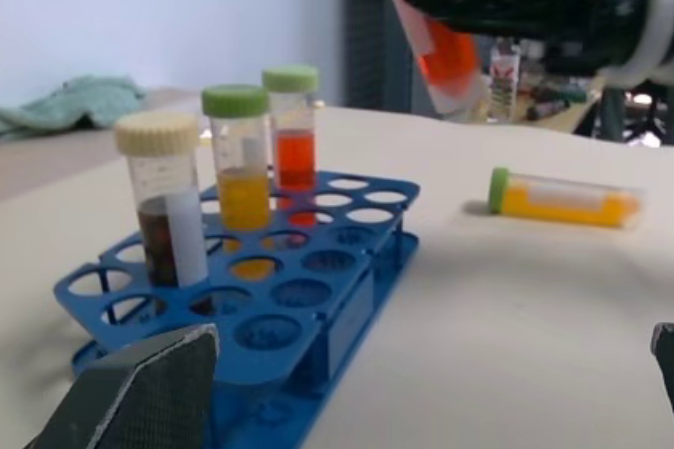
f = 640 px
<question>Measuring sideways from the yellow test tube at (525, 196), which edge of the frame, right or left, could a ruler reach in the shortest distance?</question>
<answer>right</answer>
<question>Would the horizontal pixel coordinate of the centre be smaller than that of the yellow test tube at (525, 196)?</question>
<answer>yes</answer>
